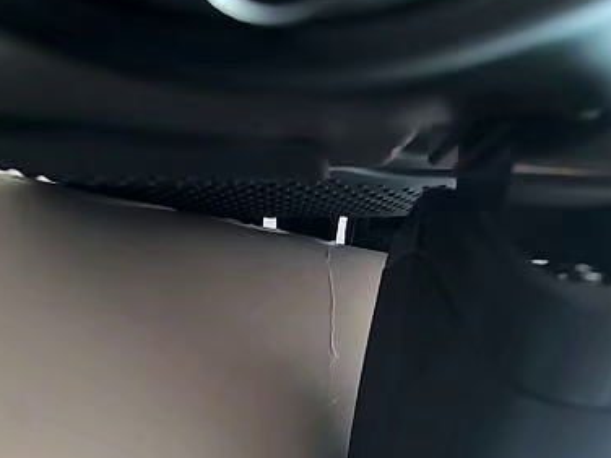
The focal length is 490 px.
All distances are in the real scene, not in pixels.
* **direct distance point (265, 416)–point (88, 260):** 1.6 inches
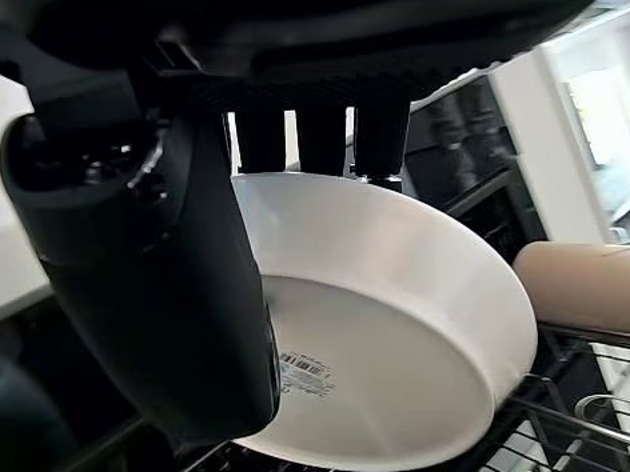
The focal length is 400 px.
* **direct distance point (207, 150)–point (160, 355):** 1.4 inches
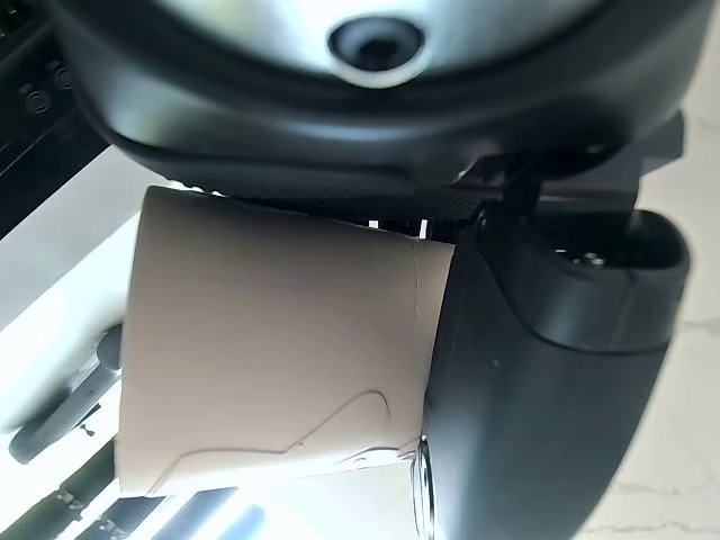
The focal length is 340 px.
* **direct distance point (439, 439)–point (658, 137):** 2.8 inches
